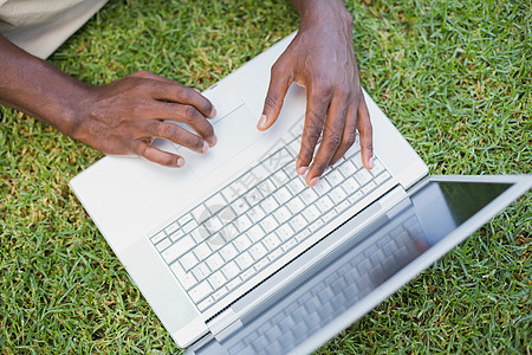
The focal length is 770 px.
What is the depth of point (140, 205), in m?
0.899
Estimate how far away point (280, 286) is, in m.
0.881
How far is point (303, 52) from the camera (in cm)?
92.7
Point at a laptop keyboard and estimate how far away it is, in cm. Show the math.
Position in the image: (259, 221)
Opposite edges: (172, 269), (377, 160)
Size in pixels = √((377 - 172)² + (269 - 160)²) = 232 px
Physical size ≈ 27.0 cm
Depth = focal length · physical size / size in pixels = 770 · 27.0 / 232 = 89.6 cm
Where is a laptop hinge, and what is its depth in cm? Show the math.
Position in the image: (224, 324)
Opposite edges: (212, 333), (237, 316)
Size in pixels = √((237 - 212)² + (333 - 316)²) = 30 px
Physical size ≈ 3.4 cm
Depth = focal length · physical size / size in pixels = 770 · 3.4 / 30 = 87.3 cm
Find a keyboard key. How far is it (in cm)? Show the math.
Position in the image: (177, 249)
Opposite edges: (163, 258), (192, 239)
Size in pixels = √((192 - 163)² + (258 - 239)²) = 35 px
Physical size ≈ 3.9 cm
Depth = focal length · physical size / size in pixels = 770 · 3.9 / 35 = 85.8 cm
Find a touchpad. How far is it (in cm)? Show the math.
Position in the image: (227, 141)
Opposite edges: (194, 173), (253, 115)
Size in pixels = √((253 - 194)² + (173 - 115)²) = 83 px
Physical size ≈ 9.9 cm
Depth = focal length · physical size / size in pixels = 770 · 9.9 / 83 = 91.8 cm
